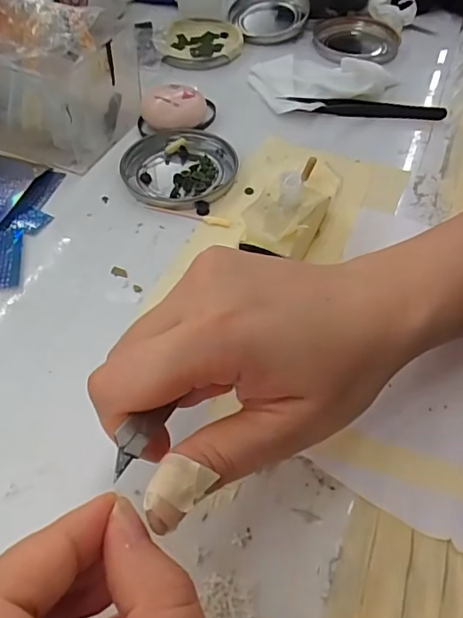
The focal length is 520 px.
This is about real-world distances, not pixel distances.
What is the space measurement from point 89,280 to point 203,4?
0.353 m

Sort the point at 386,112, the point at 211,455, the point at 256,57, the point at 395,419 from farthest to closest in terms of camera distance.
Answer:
the point at 256,57 → the point at 386,112 → the point at 395,419 → the point at 211,455

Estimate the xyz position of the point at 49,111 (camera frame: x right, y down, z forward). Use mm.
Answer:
(-116, -126, 330)

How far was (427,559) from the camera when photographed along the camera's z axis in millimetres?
211

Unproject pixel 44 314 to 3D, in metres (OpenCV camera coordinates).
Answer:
(-0.103, 0.003, 0.288)

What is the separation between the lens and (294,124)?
1.346ft

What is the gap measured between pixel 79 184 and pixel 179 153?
75 mm

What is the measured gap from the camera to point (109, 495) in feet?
0.504

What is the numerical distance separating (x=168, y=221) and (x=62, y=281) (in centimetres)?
7.6

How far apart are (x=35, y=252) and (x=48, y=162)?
3.40 inches

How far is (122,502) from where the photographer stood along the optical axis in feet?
0.497

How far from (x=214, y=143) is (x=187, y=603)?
1.018 ft

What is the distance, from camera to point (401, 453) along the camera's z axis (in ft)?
0.786

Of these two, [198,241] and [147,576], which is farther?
[198,241]

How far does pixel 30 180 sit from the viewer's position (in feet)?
1.150

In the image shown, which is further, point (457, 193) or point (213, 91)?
point (213, 91)

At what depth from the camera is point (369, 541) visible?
217 mm

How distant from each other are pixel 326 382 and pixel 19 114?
0.936 ft

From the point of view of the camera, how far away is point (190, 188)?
1.152ft

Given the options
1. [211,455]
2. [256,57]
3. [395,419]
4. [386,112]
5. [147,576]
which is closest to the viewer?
[147,576]

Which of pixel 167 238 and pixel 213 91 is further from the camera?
pixel 213 91

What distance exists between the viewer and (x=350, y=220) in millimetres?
332

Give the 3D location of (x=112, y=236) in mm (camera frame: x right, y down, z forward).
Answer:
(-75, -46, 329)
